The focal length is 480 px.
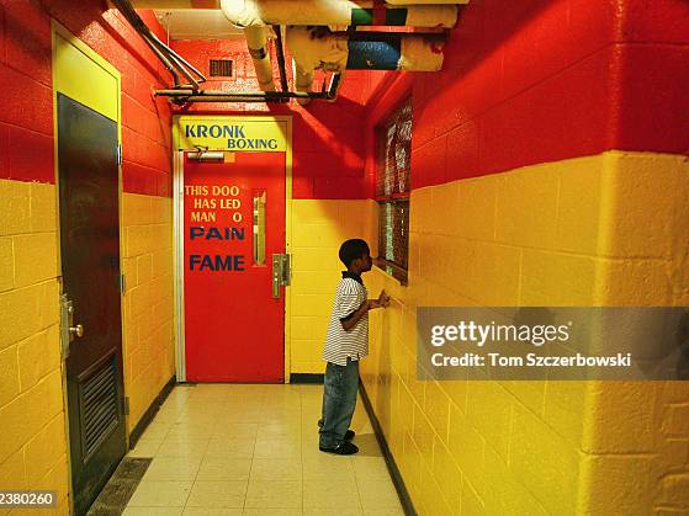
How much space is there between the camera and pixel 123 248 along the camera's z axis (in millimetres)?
3030

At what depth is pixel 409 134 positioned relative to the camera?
2747 mm

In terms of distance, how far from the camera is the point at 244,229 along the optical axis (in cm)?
421

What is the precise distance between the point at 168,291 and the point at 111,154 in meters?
1.58

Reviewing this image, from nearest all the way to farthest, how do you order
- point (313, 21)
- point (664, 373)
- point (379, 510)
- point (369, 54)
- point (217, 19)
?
point (664, 373)
point (313, 21)
point (369, 54)
point (379, 510)
point (217, 19)

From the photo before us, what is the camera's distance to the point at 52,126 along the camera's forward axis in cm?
207

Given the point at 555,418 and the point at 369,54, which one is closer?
the point at 555,418

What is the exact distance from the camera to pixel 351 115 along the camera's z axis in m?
4.18

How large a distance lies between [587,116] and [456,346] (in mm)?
948

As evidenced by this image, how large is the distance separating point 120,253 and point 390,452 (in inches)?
80.9

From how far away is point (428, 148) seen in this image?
2.10m

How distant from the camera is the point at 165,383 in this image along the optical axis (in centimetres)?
398

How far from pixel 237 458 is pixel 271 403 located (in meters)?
0.91

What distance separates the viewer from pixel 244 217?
4200 millimetres

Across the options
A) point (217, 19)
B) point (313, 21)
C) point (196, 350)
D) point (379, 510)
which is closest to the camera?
point (313, 21)

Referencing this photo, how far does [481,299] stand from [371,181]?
266 centimetres

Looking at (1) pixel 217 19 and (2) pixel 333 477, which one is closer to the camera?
(2) pixel 333 477

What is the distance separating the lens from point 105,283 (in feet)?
8.82

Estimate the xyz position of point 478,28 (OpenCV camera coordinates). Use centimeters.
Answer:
(43, -74, 154)

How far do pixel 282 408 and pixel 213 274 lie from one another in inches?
51.7

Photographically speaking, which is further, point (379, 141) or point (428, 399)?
point (379, 141)

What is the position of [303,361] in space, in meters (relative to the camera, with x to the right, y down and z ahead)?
(-0.37, 0.94, 4.34)

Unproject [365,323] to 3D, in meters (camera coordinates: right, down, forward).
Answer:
(0.13, 0.42, 3.07)
